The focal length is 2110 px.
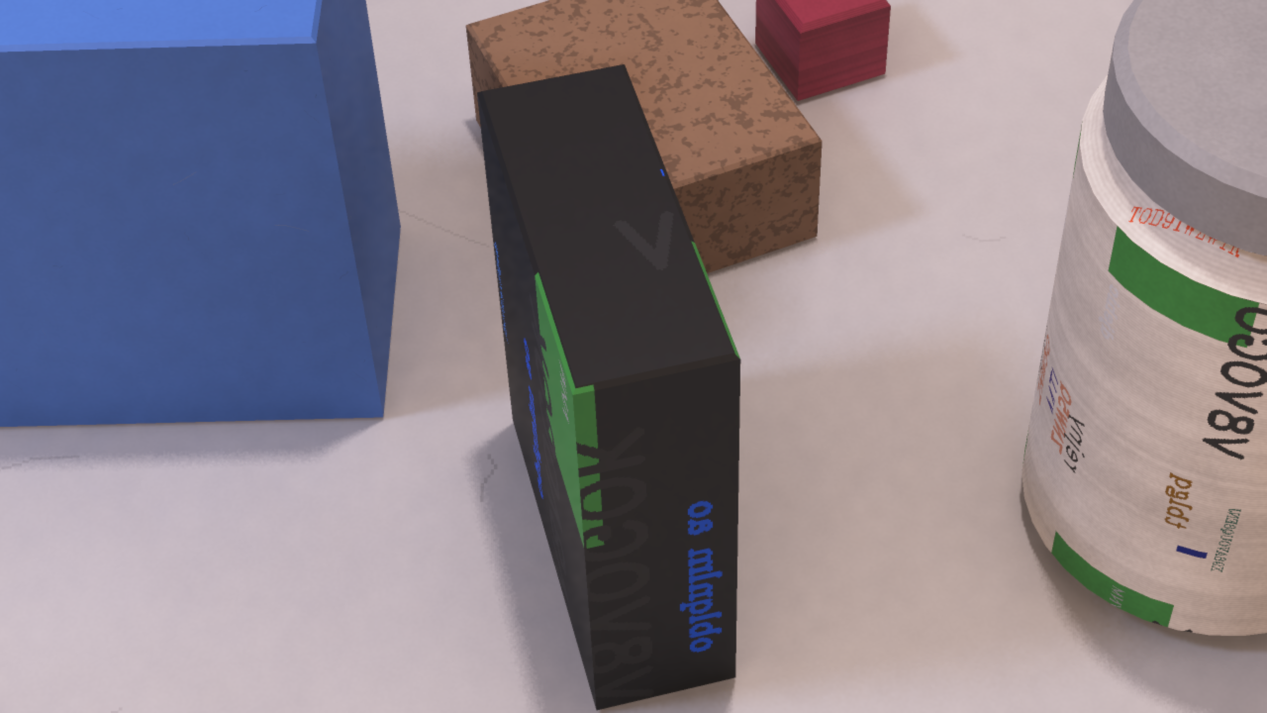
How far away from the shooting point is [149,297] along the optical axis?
15.49 inches

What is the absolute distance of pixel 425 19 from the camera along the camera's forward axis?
50.3 cm

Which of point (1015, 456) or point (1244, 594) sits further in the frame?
point (1015, 456)

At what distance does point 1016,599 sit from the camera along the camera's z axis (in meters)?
0.387

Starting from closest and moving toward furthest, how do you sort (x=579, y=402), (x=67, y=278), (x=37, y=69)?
(x=579, y=402)
(x=37, y=69)
(x=67, y=278)

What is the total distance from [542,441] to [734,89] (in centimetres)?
10.7

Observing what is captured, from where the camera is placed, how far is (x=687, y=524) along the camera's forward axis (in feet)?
1.115

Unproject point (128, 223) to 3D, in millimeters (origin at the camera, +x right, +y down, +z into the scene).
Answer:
(-91, -24, 379)

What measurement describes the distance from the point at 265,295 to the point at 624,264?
95mm

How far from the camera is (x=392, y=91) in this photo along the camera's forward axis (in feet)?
1.596

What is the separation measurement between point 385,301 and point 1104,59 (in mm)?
179

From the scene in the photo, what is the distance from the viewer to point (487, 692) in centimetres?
37.7

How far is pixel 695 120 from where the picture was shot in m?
0.434

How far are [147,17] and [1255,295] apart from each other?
184mm

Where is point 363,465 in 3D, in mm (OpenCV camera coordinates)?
(-53, 21, 413)

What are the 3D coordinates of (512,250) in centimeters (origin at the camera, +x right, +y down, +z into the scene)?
(-2.0, -1.8, 35.1)

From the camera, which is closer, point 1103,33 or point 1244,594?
point 1244,594

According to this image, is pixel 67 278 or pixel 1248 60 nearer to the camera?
pixel 1248 60

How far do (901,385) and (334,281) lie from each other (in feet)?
0.378

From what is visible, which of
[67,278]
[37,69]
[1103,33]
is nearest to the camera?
[37,69]

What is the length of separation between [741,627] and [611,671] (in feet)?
0.102

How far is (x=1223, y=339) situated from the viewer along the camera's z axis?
1.052ft

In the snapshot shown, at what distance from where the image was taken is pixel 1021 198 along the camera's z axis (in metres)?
0.457
